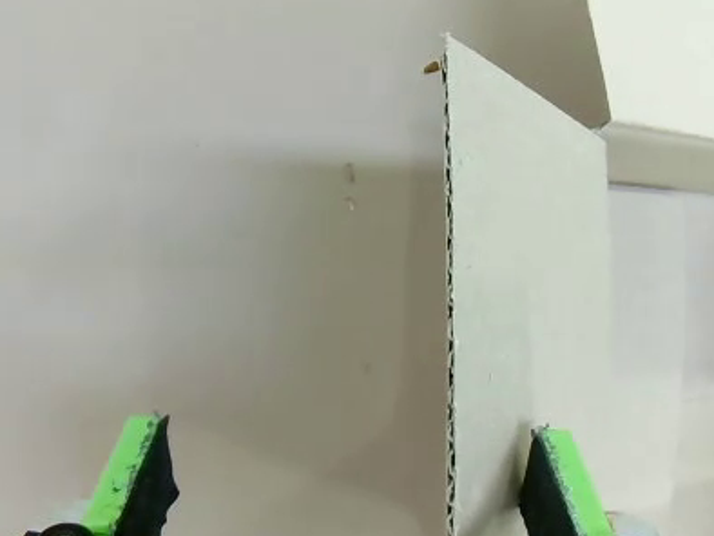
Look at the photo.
**Question:** Give me the depth of the point at (x=22, y=283). Report lengths in inches. Answer in JSON.
**Answer:** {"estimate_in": 10.6}

**Question:** Give the depth of the point at (x=417, y=134) relative to the camera. Report lengths in inches. Answer in JSON.
**Answer:** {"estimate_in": 12.5}

**Question:** Depth of the point at (x=214, y=171) from the viewer? Report lengths in inches. Answer in JSON.
**Answer:** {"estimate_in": 11.5}

**Question:** i need the depth for the point at (x=386, y=187)
Report lengths in inches. Answer in JSON.
**Answer:** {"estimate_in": 12.3}

**Question:** how far is the point at (x=417, y=134) from the point at (x=214, y=171) in real life
Report lengths in inches. Answer in JSON.
**Answer:** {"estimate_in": 3.9}

